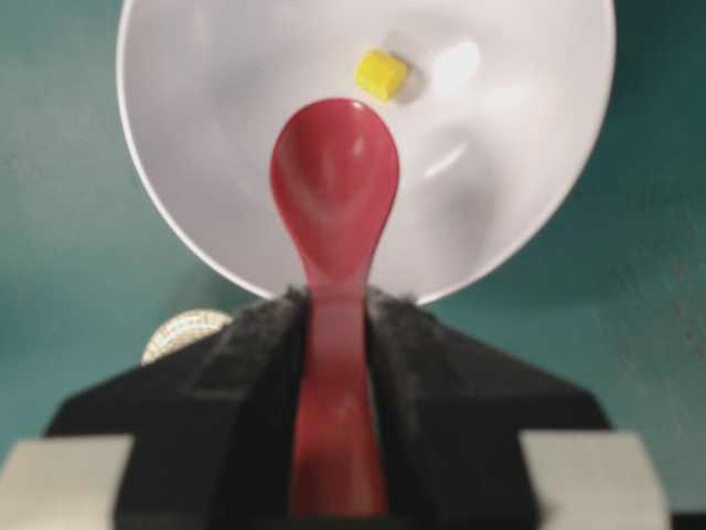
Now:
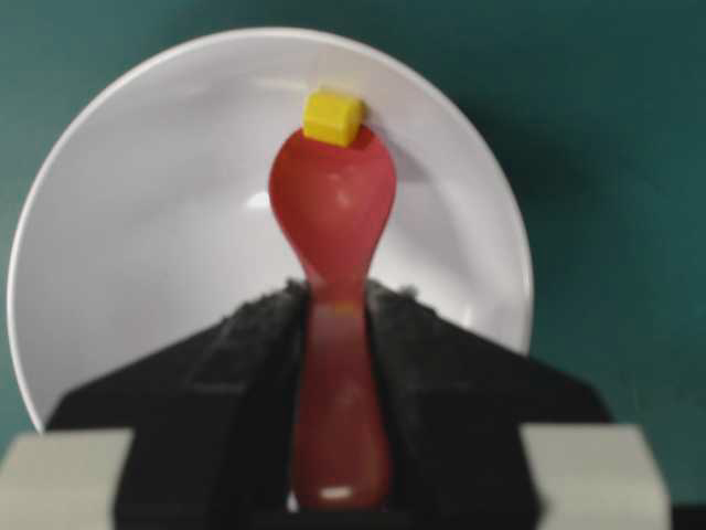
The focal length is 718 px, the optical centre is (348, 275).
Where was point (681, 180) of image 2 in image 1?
out of view
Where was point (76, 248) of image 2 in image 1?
[173, 31]
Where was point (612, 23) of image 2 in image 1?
out of view
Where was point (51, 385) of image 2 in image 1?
[160, 158]
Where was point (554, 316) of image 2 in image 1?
[646, 85]
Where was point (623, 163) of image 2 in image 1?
out of view
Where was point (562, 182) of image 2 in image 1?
out of view
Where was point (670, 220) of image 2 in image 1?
out of view
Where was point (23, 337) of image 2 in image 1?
[132, 112]
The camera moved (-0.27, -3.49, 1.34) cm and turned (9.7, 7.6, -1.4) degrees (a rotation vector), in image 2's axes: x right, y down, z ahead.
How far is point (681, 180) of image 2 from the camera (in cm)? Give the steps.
Match in image 1: out of view, so can't triangulate
Depth ≈ 25.4 cm
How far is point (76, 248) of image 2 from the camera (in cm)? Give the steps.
Match in image 1: (173, 31)
Lens distortion: small
With the camera's turn undone = (173, 31) rotated by (-9.7, -7.6, 1.4) degrees = (83, 148)
Shift in y = 148 - 248 = -100 px
Pixels from centre = 148 - 275 = -127 px
Depth = (focal length · move down - pixels from centre · move ahead) / shift = (718 · (-3.49) - (-127) · 1.34) / (-100) = (-2505.82 - (-170.18)) / (-100) = -2335.64 / (-100) = 23.4 cm
